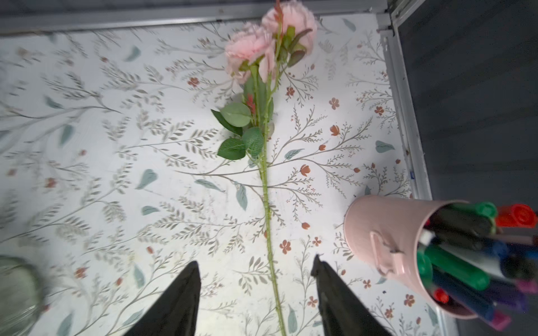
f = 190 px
Q1. The pink pen bucket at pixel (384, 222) vs the pale pink peony at pixel (251, 43), closer to tool tip?
A1. pink pen bucket

